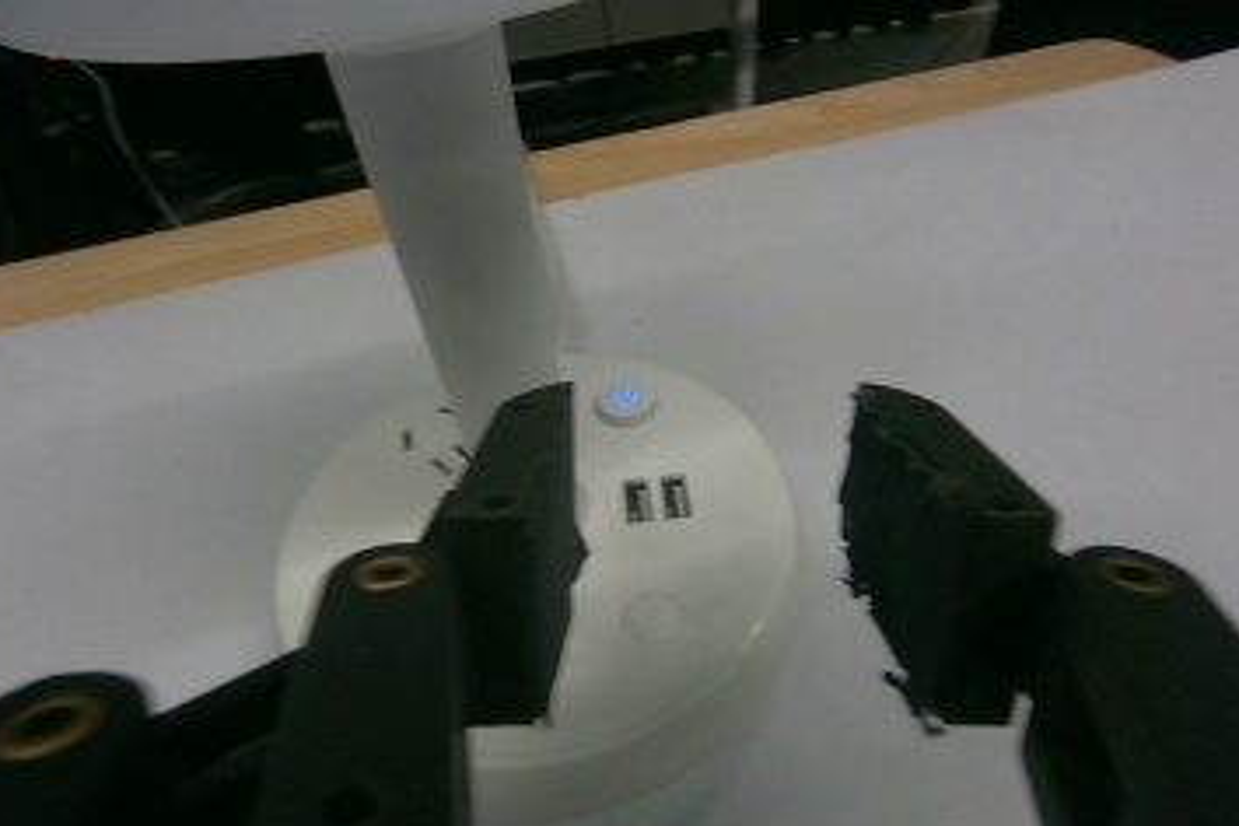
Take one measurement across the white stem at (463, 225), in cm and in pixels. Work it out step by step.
Actual size: about 2.3 cm
Edge pixels: (396, 248), (538, 201)
Size in pixels = sqrt((538 - 396)^2 + (248 - 201)^2) = 150 px
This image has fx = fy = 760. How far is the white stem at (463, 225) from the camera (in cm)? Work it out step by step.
Distance from the camera = focal length * actual size / size in pixels = 760 * 2.3 / 150 = 11.7 cm
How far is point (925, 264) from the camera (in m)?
0.286
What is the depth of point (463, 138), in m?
0.104
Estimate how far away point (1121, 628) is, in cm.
6.3
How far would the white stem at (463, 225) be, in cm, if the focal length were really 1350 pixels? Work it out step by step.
Distance from the camera = focal length * actual size / size in pixels = 1350 * 2.3 / 150 = 20.7 cm
